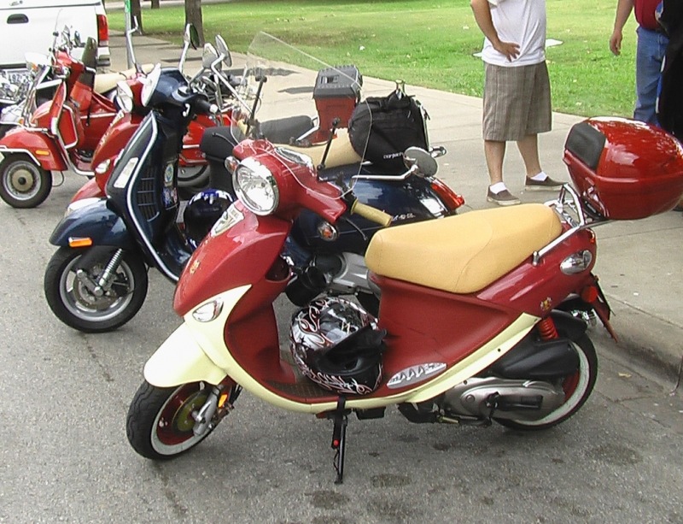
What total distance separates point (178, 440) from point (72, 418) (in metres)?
0.67

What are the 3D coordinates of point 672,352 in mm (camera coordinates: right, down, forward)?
(1478, 404, 3994)

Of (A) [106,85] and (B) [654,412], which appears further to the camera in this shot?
(A) [106,85]

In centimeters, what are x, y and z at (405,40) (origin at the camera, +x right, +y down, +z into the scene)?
(129, -448, 1809)

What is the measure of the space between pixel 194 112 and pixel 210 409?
197 centimetres

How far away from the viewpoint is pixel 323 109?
3697 mm

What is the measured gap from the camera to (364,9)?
92.9ft

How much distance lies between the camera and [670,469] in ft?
10.9

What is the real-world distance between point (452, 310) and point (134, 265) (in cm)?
205

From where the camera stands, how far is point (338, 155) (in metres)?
3.86

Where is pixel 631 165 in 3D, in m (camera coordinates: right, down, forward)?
(1.01, -0.34, 3.12)

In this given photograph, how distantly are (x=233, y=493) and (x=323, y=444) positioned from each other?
1.56 feet

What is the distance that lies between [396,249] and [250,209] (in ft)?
1.88

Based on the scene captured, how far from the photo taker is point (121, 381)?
4.16m

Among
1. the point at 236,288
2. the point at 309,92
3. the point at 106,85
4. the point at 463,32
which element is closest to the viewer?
the point at 236,288

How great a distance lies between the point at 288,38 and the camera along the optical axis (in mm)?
18422

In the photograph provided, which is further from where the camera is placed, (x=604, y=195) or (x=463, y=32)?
(x=463, y=32)

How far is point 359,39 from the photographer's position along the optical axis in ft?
60.1

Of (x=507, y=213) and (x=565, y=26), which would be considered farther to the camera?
(x=565, y=26)

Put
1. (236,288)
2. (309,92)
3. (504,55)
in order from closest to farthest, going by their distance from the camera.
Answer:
(236,288), (309,92), (504,55)

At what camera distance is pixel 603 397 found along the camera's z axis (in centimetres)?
389

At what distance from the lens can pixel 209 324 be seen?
307 centimetres

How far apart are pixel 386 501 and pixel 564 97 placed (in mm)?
8174
